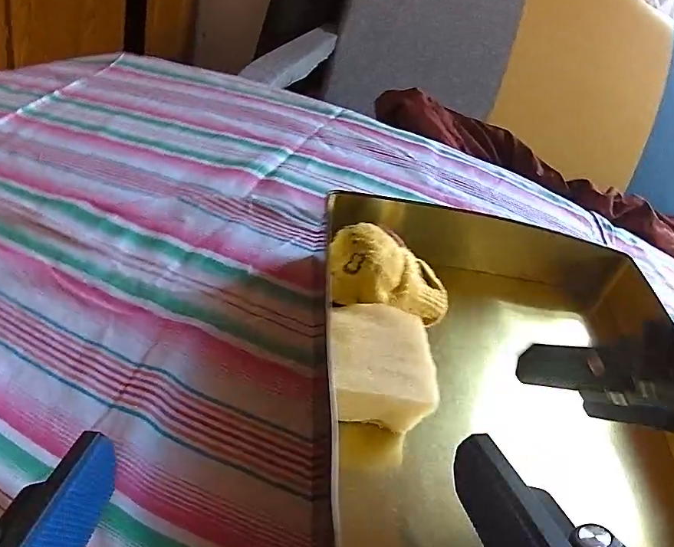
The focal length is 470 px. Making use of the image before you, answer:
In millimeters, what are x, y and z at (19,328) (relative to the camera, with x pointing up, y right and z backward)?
(-30, -188, -232)

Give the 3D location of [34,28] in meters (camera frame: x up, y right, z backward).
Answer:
(0.481, -0.552, -0.665)

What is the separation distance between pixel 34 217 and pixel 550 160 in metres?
1.02

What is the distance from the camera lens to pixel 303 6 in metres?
1.01

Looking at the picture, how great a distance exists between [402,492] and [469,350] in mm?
118

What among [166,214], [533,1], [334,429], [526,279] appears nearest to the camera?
[334,429]

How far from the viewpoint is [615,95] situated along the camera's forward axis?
0.88 meters

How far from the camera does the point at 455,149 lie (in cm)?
58.7

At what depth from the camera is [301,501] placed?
0.20m

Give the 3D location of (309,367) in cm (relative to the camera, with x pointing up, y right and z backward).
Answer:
(-5.4, -1.6, -26.7)

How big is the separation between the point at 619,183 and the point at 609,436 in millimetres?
906

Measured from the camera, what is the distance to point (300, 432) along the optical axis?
23.3 cm

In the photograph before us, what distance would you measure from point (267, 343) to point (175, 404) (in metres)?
0.07

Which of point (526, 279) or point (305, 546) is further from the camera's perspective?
point (526, 279)

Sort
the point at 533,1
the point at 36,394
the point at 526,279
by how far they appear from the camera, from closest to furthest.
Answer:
the point at 36,394 < the point at 526,279 < the point at 533,1

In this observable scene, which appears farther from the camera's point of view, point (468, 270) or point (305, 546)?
point (468, 270)

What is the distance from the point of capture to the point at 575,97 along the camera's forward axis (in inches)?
35.91

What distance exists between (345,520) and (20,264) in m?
0.26

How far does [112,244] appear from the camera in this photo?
12.04 inches

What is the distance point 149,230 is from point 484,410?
262mm

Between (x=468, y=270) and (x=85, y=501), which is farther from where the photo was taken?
(x=468, y=270)

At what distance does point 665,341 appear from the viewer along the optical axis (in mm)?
118

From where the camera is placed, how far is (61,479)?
3.17 inches
